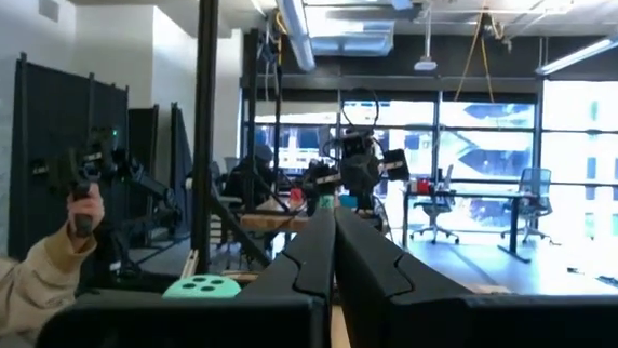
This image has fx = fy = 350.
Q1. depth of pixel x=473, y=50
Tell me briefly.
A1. Close to 15.3 feet.

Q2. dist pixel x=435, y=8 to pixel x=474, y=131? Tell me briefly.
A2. Roughly 5.5 feet in a straight line.

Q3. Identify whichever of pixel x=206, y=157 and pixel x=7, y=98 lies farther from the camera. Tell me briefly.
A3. It would be pixel x=7, y=98.

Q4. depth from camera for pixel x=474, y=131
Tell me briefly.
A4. Roughly 15.4 feet.

